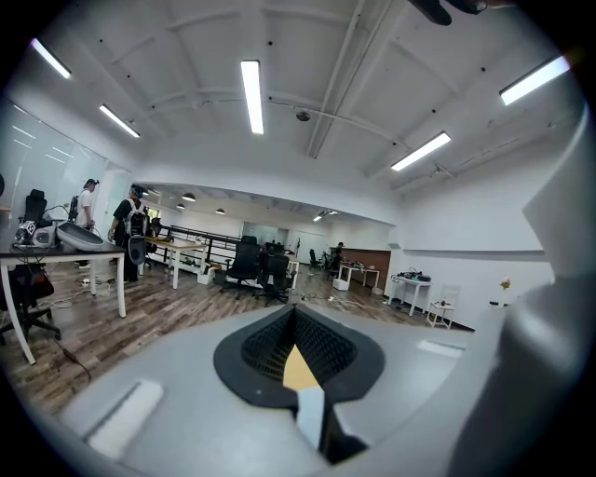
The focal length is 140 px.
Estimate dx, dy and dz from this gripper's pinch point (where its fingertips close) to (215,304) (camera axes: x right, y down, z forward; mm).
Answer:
(-1218, 1005, 1781)

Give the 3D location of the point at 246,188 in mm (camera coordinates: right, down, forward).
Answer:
(-1116, -1114, 3123)

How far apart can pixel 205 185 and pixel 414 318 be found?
5583 mm

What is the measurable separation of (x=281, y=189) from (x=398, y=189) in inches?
131.88

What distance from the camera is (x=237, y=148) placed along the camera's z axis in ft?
10.220

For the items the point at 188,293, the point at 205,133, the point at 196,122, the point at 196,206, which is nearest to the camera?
the point at 188,293

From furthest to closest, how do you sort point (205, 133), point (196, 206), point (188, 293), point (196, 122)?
1. point (196, 206)
2. point (205, 133)
3. point (196, 122)
4. point (188, 293)

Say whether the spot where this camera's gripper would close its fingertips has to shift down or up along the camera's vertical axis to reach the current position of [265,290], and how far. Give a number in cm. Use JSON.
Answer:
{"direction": "down", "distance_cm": 85.9}

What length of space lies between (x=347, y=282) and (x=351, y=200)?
247.2 centimetres

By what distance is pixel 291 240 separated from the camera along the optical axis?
5.573 m

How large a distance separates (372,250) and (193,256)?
5.875 meters

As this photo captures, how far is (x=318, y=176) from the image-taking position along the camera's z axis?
3352 mm

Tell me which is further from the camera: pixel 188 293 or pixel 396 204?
pixel 396 204

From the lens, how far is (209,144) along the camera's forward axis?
3024 millimetres

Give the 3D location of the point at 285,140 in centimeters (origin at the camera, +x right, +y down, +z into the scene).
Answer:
(-20.7, -237.8, 309.2)

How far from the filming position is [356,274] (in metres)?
5.669

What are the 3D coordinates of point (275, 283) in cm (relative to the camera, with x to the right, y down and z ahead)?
(-30.0, 77.1, 218.6)

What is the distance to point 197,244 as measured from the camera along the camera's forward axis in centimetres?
259.9

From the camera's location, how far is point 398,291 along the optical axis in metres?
3.265

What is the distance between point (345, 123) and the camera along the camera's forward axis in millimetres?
2231

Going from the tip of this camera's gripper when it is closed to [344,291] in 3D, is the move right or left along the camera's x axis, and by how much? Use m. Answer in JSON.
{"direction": "right", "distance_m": 1.511}

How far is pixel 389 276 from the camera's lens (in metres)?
3.710

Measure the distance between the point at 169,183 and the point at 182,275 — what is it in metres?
2.453

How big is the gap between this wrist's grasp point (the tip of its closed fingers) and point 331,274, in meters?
6.207

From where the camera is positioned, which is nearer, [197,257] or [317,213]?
[197,257]

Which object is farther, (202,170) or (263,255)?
(202,170)

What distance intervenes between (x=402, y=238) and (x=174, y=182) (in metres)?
6.442
